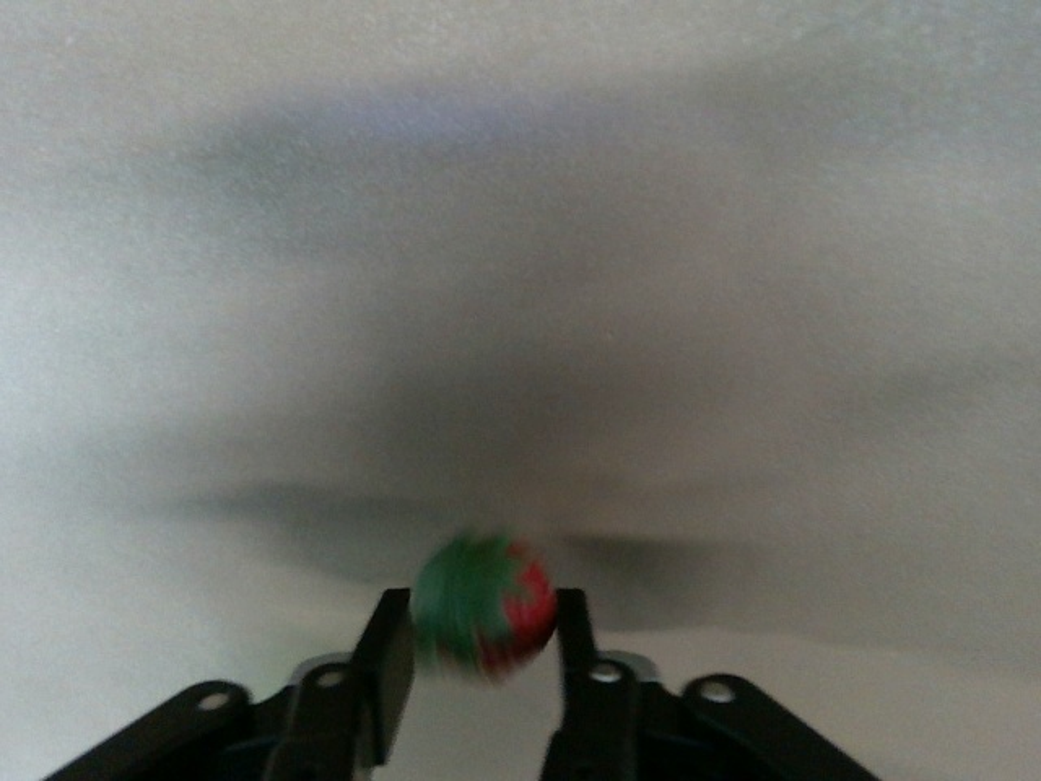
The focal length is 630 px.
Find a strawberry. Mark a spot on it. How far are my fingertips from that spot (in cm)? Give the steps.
Where the fingertips would meet: pixel (483, 622), depth ≈ 16.4 cm
Strawberry: pixel (480, 604), depth ≈ 13.8 cm
Ahead = object depth − fingertip depth = 13.8 − 16.4 = -2.6 cm
Right of the fingertips ≈ 0.1 cm
Down from the fingertips ≈ -1.3 cm
Total distance = √(ahead² + right² + down²) = √((-2.6)² + 0.1² + (-1.3)²) = 2.9 cm
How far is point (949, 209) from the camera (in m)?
0.10
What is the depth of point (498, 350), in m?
0.13
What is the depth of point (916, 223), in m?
0.10
